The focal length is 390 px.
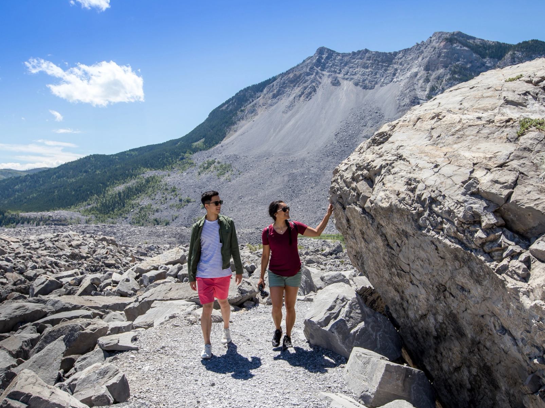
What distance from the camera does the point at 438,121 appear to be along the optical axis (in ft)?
20.5

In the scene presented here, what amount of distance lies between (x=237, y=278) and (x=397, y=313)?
280cm

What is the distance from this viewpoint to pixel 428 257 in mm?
5165

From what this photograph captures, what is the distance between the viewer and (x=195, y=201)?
237 feet

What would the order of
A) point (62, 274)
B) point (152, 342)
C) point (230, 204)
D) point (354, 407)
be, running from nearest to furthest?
point (354, 407) → point (152, 342) → point (62, 274) → point (230, 204)

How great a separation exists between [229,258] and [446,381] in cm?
377

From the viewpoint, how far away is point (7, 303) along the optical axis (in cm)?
1127

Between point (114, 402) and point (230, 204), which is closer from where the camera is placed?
point (114, 402)

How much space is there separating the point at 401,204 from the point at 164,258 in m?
13.3

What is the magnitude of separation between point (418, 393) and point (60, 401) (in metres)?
4.46

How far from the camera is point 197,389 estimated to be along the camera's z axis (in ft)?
17.6

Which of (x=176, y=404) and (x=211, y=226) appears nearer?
(x=176, y=404)

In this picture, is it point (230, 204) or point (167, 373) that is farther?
point (230, 204)

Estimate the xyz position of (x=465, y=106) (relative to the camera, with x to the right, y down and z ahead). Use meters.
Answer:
(3.16, -1.60, 6.24)

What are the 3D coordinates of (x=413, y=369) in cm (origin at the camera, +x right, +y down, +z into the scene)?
(191, 225, 520)

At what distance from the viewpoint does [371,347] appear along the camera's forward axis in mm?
6305

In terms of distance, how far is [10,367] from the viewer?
6408 millimetres

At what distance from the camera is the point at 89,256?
2021 cm

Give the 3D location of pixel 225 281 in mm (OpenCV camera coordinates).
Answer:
(-770, 1281, 6411)

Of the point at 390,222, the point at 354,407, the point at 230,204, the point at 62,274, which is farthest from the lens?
the point at 230,204

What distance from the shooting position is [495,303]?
4264 millimetres

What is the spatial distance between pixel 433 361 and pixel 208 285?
3.68m

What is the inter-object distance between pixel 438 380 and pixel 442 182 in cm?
306
